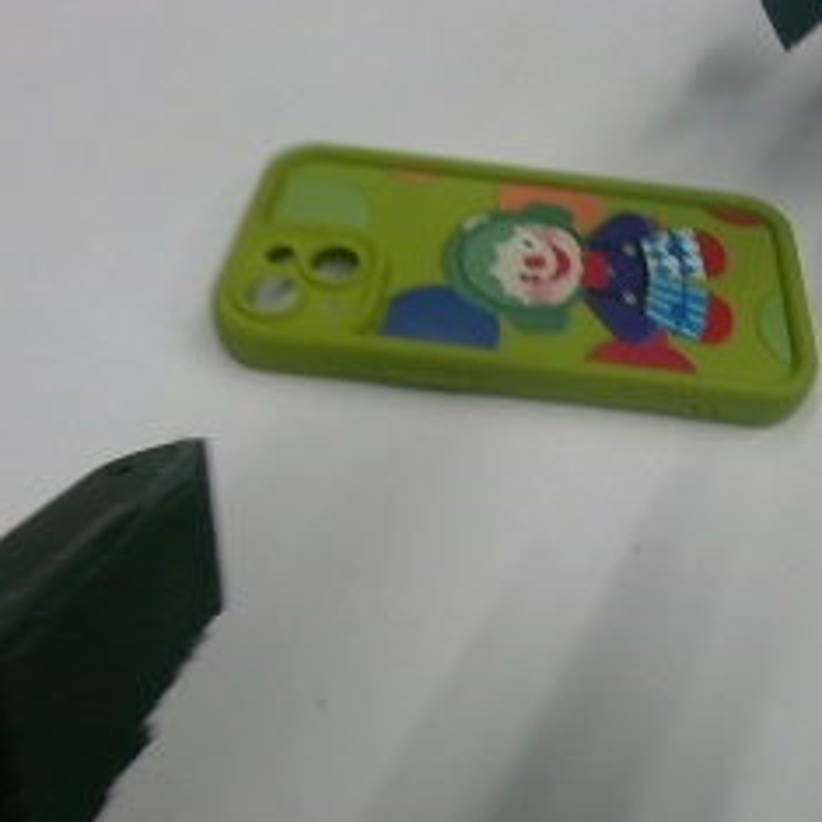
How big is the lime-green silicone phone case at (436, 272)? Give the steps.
Real span ≈ 15.0 cm
Opposite edges: (233, 250), (807, 314)
Span in the image = sqrt((807 - 233)^2 + (314 - 250)^2) = 578 px
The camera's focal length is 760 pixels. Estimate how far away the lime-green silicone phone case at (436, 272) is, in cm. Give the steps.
Distance = focal length * real span / span in the image = 760 * 15.0 / 578 = 19.7 cm
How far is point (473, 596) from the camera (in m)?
0.160
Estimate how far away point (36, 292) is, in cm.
19.7
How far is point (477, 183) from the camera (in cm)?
22.0
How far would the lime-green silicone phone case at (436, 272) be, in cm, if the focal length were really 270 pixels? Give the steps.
Distance = focal length * real span / span in the image = 270 * 15.0 / 578 = 7.0 cm
